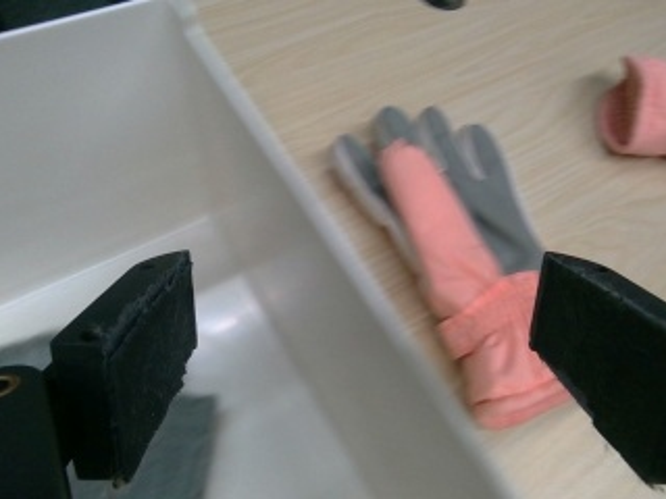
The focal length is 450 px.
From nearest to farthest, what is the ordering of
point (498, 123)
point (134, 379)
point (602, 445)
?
point (134, 379), point (602, 445), point (498, 123)

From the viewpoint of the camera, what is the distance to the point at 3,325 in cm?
24.4

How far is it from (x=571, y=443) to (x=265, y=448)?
0.171 metres

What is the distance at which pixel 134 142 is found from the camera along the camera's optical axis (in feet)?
0.689

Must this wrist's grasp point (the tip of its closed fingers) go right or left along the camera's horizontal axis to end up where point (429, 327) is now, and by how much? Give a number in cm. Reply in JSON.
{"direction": "right", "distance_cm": 5.1}

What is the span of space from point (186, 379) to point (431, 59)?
0.322 metres

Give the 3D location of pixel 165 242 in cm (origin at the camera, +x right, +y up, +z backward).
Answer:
(-10.4, 0.5, -27.7)

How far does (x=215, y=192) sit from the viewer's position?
0.253 metres

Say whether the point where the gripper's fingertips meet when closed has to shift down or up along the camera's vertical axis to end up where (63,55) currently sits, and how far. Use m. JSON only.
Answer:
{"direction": "up", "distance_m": 0.078}

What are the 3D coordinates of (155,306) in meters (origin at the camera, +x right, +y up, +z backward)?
(-0.030, -0.010, -0.075)

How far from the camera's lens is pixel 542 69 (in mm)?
402

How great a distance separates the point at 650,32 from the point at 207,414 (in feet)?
1.735

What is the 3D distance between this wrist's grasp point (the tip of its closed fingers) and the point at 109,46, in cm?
13.6

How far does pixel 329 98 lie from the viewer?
0.354 metres

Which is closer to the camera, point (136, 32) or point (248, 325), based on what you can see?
point (136, 32)

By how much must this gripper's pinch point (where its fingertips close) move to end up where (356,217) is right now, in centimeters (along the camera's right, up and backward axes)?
(0.8, 2.9, -19.3)

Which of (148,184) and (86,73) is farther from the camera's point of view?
(148,184)

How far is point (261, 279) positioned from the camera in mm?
251

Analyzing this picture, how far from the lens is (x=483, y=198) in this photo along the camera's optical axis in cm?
28.4

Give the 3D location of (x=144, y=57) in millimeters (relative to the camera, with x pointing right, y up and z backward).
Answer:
(-75, 77, -179)

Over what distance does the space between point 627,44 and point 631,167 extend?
0.156 metres

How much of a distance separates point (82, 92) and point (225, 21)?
241mm

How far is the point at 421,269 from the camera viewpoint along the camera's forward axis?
254 millimetres

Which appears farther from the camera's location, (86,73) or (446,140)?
(446,140)

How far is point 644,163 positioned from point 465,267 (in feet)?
0.745

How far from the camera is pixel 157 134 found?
21.3 centimetres

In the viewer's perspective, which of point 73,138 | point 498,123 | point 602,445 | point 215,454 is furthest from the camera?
point 498,123
